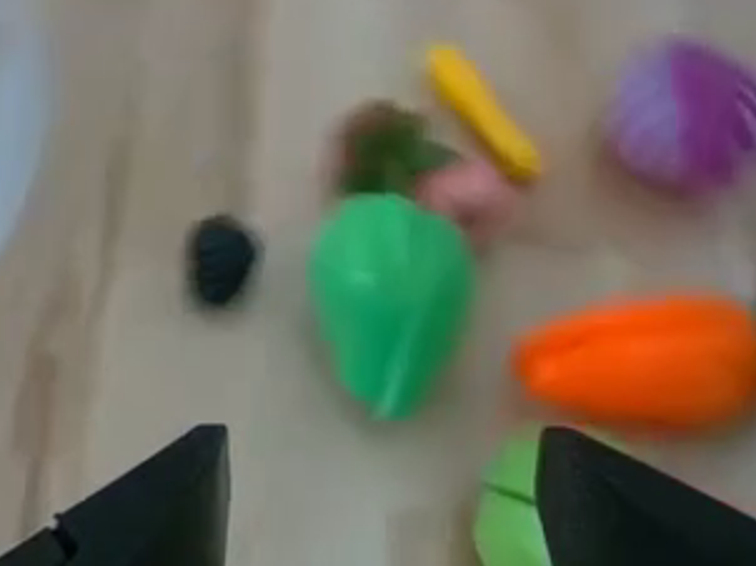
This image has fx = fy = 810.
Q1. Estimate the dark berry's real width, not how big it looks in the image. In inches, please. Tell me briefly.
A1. Roughly 0.9 inches.

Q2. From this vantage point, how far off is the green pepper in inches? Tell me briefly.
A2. Estimated at 8.7 inches.

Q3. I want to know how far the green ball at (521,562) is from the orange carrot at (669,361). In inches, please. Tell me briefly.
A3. Best guess: 2.8 inches.

